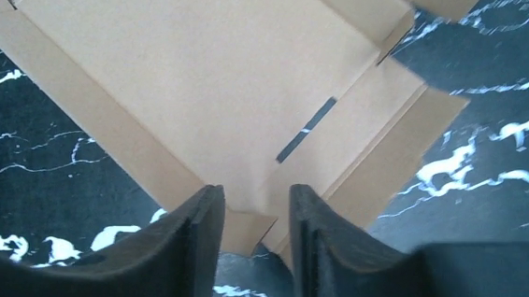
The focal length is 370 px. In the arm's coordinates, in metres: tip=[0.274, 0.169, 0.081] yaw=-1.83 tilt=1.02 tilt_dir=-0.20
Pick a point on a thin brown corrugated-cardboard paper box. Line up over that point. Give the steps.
Thin brown corrugated-cardboard paper box: at (193, 42)
Spot straight below the gripper: (267, 195)
Offset right in the picture ≈ -0.047 m
Offset up in the picture ≈ 0.094 m
Picture right, in the arm's axes = (cos(yaw), sin(yaw)) = (cos(-1.83), sin(-1.83)) = (-0.256, -0.967)
Picture up, in the arm's axes = (-sin(yaw), cos(yaw)) = (0.967, -0.256)
Move = offset right × picture right + offset up × picture up = -0.047 × (-0.256, -0.967) + 0.094 × (0.967, -0.256) = (0.103, 0.021) m
Goal = tip + move = (0.274, 0.169) + (0.103, 0.021) = (0.377, 0.190) m
Distance to move = √(0.103² + 0.021²) = 0.105 m
Lined up already (within 0.02 m)? 0.105 ≥ 0.02, so no
